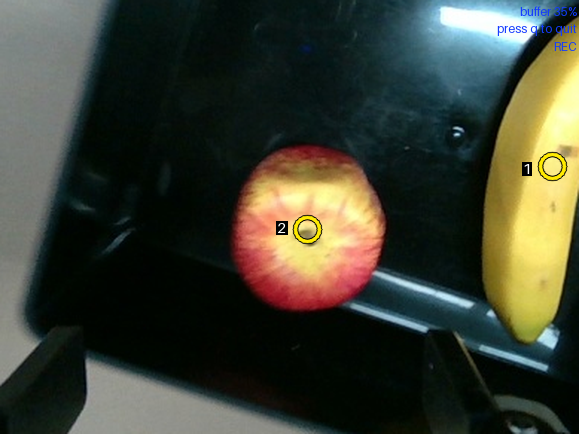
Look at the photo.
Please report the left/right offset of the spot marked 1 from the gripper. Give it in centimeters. 13.0 cm to the right
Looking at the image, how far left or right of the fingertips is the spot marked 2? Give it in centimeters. 1.7 cm to the right
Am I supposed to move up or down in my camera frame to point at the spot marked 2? up
